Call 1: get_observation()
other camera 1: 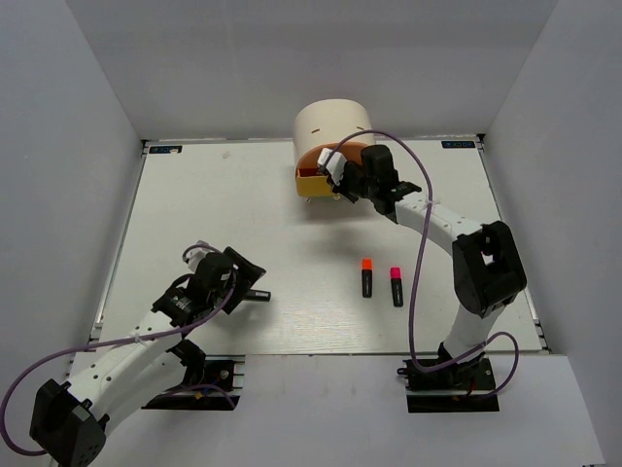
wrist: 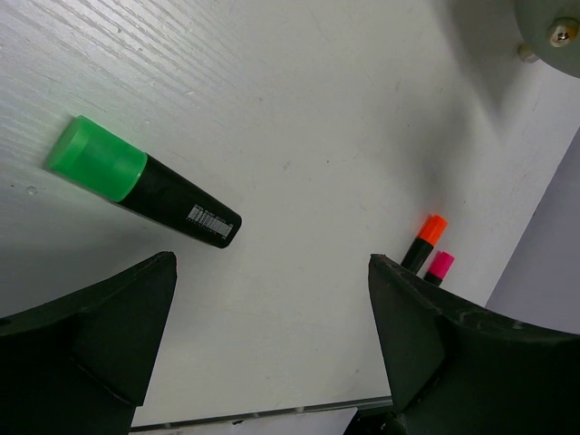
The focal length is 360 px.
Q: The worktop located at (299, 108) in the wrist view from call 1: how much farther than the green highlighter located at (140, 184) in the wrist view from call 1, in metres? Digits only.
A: 0.06
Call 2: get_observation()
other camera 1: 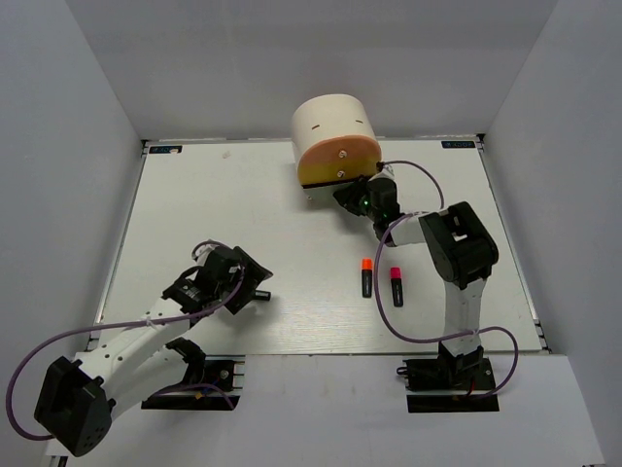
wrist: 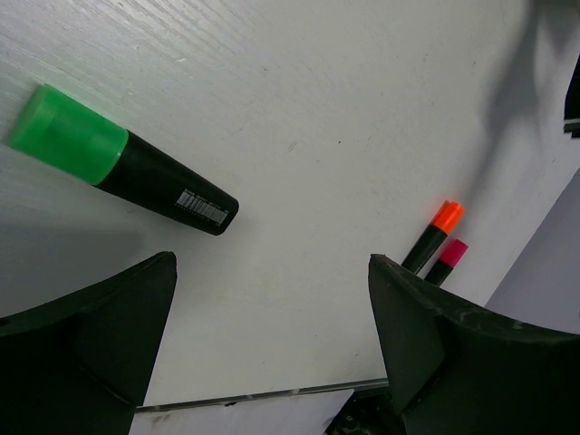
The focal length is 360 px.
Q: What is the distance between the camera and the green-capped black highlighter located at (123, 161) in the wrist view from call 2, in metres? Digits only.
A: 0.14
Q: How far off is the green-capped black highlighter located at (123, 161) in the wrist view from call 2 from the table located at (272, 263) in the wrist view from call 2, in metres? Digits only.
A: 0.13
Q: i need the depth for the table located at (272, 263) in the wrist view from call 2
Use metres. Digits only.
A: 0.25
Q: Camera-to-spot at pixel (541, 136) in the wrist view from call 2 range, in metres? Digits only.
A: 0.46
